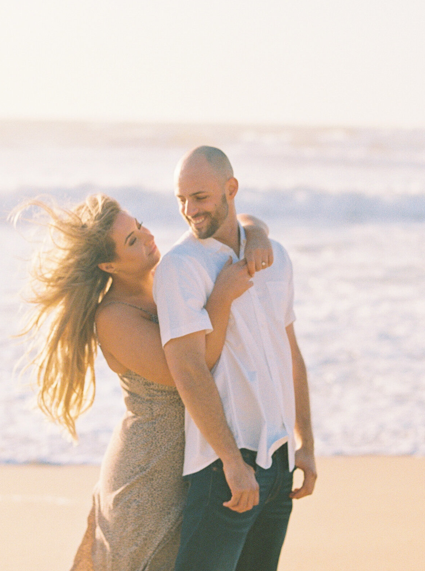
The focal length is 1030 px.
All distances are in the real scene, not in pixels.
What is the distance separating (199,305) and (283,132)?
50.1 metres

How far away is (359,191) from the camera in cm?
2518

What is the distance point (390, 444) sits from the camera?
7.31m

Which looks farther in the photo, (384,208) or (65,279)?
(384,208)

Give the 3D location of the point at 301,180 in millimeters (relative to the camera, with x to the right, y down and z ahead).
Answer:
(2506, -2976, 28992)

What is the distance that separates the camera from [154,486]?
3.37 meters

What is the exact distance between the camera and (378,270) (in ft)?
47.5

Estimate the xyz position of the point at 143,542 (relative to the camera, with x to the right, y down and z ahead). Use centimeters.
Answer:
(-23, 83, 340)

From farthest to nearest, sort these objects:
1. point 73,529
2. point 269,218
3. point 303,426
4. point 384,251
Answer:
point 269,218 > point 384,251 > point 73,529 > point 303,426

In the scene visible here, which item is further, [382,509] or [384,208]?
[384,208]

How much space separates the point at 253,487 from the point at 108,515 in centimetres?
59

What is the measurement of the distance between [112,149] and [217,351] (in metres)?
35.5

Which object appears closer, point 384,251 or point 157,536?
point 157,536

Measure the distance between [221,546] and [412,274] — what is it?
37.3ft

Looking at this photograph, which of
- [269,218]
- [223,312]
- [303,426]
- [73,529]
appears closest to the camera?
[223,312]

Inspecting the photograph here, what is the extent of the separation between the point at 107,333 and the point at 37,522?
106 inches

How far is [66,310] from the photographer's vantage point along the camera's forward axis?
3415 millimetres

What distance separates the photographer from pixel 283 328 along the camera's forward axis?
338 centimetres

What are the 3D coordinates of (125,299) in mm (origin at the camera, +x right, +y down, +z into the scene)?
(-292, 45, 3441)

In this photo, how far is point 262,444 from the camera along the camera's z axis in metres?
3.21

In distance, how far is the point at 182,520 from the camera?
329 centimetres

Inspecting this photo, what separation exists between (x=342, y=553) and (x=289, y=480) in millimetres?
2151

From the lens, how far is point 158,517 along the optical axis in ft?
11.1
